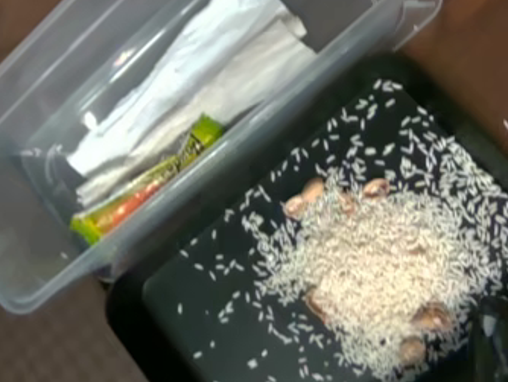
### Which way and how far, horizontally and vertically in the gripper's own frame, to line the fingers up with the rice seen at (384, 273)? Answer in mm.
107 to the right, then 135 down

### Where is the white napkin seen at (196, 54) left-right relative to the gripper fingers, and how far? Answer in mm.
19 to the left

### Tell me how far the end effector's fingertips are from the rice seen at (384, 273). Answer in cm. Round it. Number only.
26

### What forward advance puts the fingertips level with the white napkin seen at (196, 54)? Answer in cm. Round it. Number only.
29

